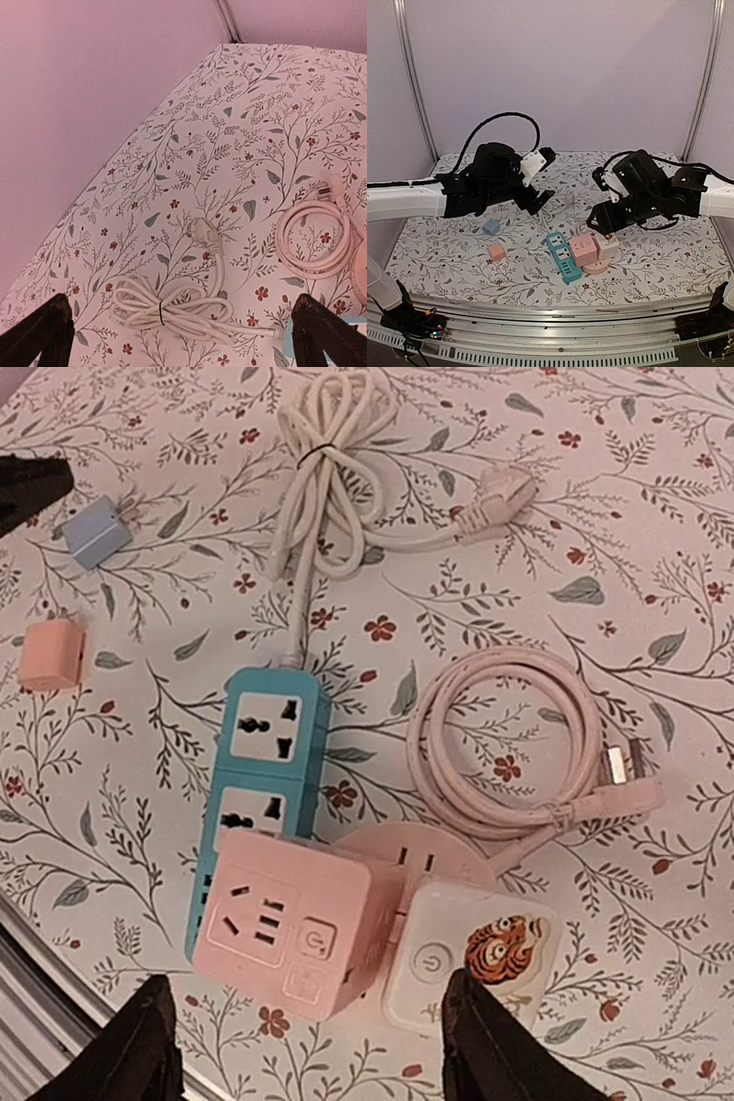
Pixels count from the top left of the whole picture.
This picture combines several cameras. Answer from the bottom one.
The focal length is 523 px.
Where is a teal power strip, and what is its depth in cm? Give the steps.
Location: (268, 777)
Edges: (205, 809), (312, 826)
Size in the image = √((312 − 205)² + (826 − 809)²) = 108 px
Actual size ≈ 5.5 cm
Distance = focal length × actual size / size in the image = 523 × 5.5 / 108 = 26.6 cm
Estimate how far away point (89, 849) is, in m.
0.30
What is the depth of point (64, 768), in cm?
32.4
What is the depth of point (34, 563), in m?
0.38
